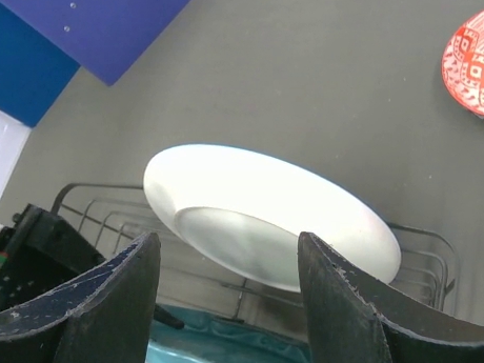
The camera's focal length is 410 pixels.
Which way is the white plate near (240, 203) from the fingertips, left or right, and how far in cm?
Right: 0.5 centimeters.

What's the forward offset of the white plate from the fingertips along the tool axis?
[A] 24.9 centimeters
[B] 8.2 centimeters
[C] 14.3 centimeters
B

